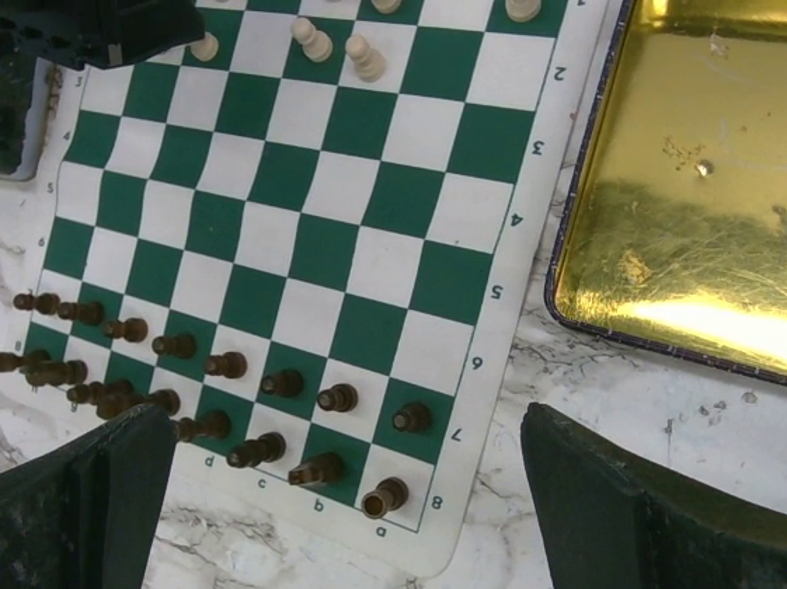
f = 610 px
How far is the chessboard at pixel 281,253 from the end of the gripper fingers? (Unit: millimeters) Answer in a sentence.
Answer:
The separation between the fingertips and the chessboard at pixel 281,253 measures 215 mm.
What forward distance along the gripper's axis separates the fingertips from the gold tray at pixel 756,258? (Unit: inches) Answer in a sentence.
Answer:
Looking down the gripper's axis, the fingertips are behind the gold tray at pixel 756,258 by 4 in.
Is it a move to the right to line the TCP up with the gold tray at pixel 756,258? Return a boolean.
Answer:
True
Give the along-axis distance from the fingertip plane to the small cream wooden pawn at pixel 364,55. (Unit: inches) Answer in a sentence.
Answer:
The gripper's remaining advance to be level with the small cream wooden pawn at pixel 364,55 is 9 in.
